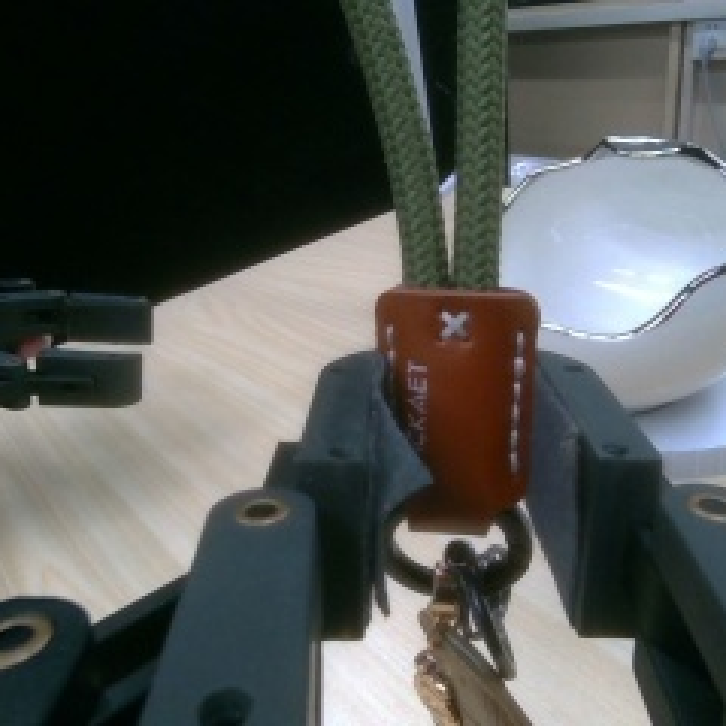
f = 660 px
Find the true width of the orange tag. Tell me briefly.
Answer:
Just about 1.8 cm.
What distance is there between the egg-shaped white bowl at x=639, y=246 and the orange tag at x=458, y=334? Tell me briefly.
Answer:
About 28.3 cm.
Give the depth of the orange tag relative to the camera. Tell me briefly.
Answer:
About 8.0 cm from the camera.
